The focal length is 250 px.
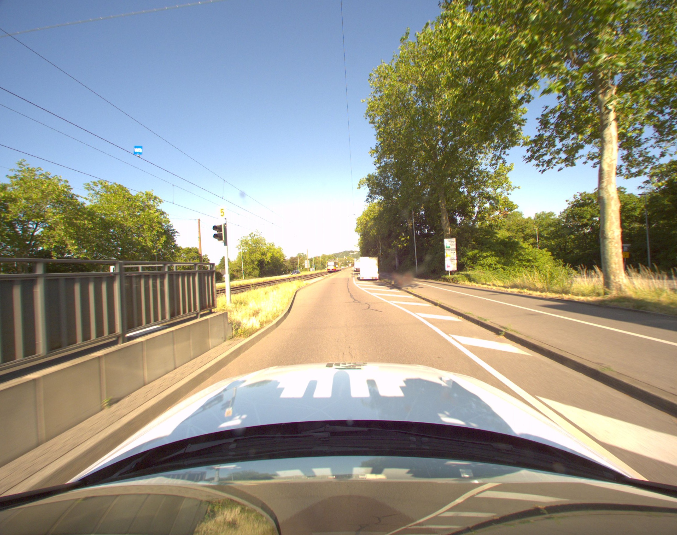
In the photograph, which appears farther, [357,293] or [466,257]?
[466,257]

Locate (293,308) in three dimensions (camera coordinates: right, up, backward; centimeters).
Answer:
(-193, -160, -976)

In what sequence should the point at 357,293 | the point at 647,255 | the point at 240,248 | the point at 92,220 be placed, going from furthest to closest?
the point at 240,248, the point at 647,255, the point at 92,220, the point at 357,293

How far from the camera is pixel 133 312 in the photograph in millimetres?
3152

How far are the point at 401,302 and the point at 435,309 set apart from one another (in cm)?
212

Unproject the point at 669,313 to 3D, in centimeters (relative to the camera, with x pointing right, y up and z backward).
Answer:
(698, -100, -542)

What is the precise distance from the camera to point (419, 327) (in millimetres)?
6114

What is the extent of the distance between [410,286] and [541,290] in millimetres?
6992

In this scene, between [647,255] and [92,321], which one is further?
[647,255]

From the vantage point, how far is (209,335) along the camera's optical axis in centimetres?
442

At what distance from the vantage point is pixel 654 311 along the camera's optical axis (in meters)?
5.70

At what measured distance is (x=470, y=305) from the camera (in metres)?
8.22

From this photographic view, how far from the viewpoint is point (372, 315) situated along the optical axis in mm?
7903

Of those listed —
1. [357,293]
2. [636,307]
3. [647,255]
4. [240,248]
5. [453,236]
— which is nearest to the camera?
[636,307]

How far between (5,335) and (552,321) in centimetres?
819

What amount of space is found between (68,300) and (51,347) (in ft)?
1.40

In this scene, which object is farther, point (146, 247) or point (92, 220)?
point (146, 247)

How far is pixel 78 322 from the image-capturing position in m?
2.51

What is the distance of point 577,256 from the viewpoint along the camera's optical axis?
132ft

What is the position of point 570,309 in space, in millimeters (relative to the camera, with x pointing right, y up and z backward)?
(5926, -1133, -6622)

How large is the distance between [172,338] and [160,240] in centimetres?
3733

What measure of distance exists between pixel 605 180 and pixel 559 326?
5.69 metres

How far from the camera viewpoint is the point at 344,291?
1568 centimetres
